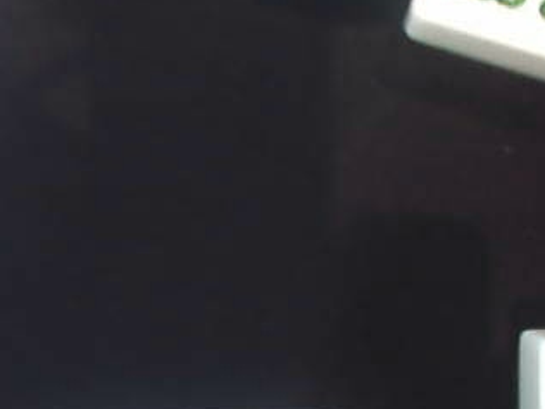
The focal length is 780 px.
range to pixel (x=266, y=188) ... 176 mm
viewer distance to pixel (x=169, y=31) ... 181 mm
pixel (x=169, y=31) distance from pixel (x=138, y=373) ... 78 mm
depth to pixel (x=473, y=311) ... 170 mm
